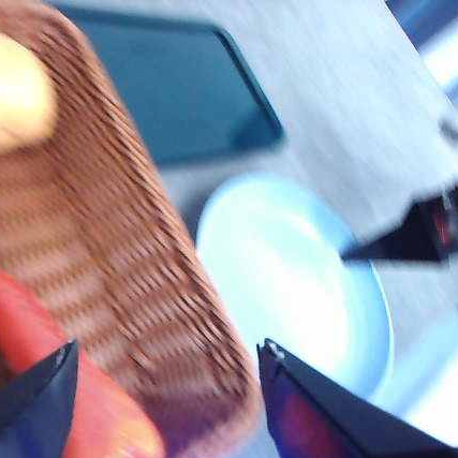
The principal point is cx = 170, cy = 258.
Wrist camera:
State the position of the carrot relative to the fingertips of the gripper as x, y, z values in inches, with the camera axes being x right, y down, z forward.
[-0.4, 0.1, -2.0]
